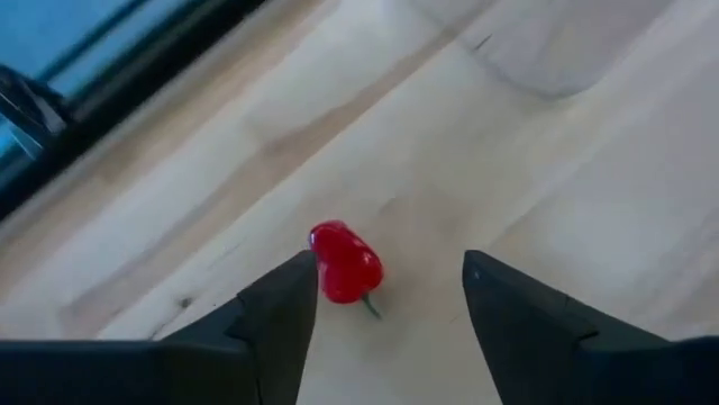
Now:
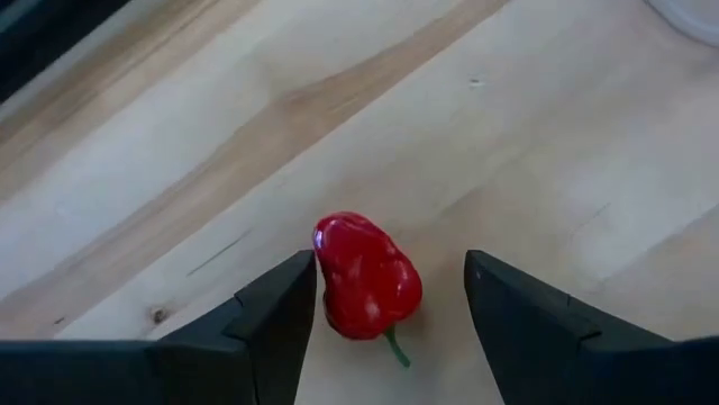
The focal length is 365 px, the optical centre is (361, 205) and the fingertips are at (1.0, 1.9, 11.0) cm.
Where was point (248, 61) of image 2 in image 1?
[244, 120]
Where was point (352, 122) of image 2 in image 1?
[314, 158]
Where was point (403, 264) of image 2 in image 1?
[370, 253]
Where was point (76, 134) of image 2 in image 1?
[128, 181]
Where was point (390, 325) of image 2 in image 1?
[365, 292]
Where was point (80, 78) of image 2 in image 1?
[131, 140]
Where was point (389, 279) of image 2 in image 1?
[361, 263]
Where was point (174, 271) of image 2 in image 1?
[197, 268]
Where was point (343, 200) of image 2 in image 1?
[311, 210]
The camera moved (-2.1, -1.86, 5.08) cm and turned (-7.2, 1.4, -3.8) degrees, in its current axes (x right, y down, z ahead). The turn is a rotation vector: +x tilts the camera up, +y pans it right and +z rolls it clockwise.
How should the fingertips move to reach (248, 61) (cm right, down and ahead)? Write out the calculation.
Same point in image 1: (244, 120)
Lens distortion: small
With the camera's turn undone = (244, 120) rotated by (7.2, -1.4, 3.8) degrees = (237, 61)
Parallax in x = 237 - 248 = -11 px
Pixels from centre = 237 - 361 = -124 px
Depth = (focal length × move right - pixels from centre × move ahead) / parallax = (365 × (-2.1) - (-124) × 5.08) / (-11) = (-766.5 - (-629.92)) / (-11) = -136.58 / (-11) = 12.4 cm
Right of the camera = (x - centre x) × depth / focal length = (248 - 361) × 12.4 / 365 = -3.8 cm
Down from the camera = (y - centre y) × depth / focal length = (61 - 205) × 12.4 / 365 = -4.9 cm
Offset = (right, down, depth) - fingertips = (-3.8, -4.9, 12.4) - (1.0, 1.9, 11.0) = (-4.8, -6.8, 1.4) cm
Would closing now pinch that exact spot? no
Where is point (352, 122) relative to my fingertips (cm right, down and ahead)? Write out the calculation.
Same point in image 1: (314, 158)
Lens distortion: small
With the camera's turn undone = (314, 158) rotated by (7.2, -1.4, 3.8) degrees = (308, 107)
Parallax in x = 308 - 352 = -44 px
Pixels from centre = 308 - 361 = -53 px
Depth = (focal length × move right - pixels from centre × move ahead) / parallax = (365 × (-2.1) - (-53) × 5.08) / (-44) = (-766.5 - (-269.24)) / (-44) = -497.26 / (-44) = 11.3 cm
Right of the camera = (x - centre x) × depth / focal length = (352 - 361) × 11.3 / 365 = -0.3 cm
Down from the camera = (y - centre y) × depth / focal length = (122 - 205) × 11.3 / 365 = -2.6 cm
Offset = (right, down, depth) - fingertips = (-0.3, -2.6, 11.3) - (1.0, 1.9, 11.0) = (-1.3, -4.5, 0.3) cm
Would closing now pinch that exact spot? no
